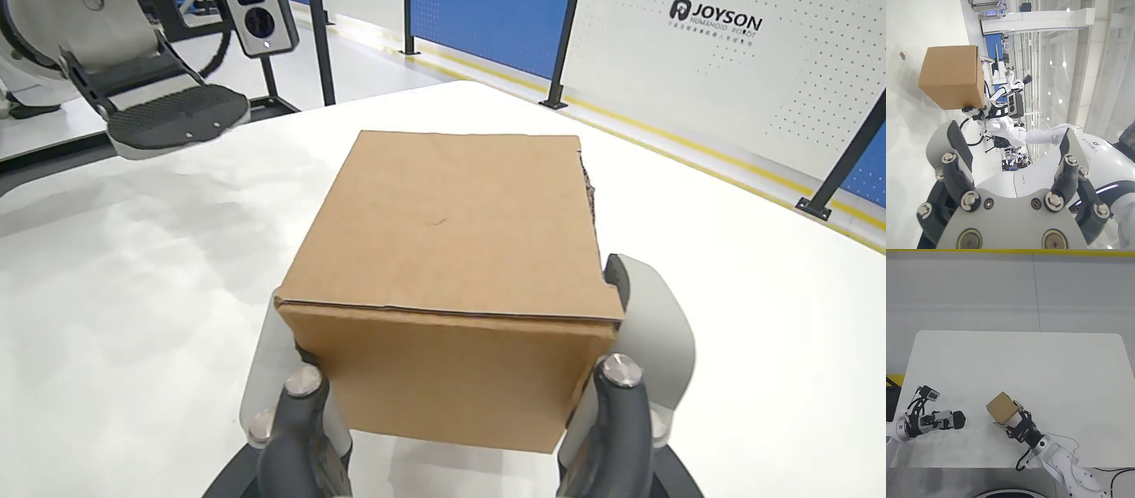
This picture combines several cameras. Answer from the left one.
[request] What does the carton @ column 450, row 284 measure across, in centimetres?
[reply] 8.0 cm
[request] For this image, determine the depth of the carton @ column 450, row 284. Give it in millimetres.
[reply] 91 mm
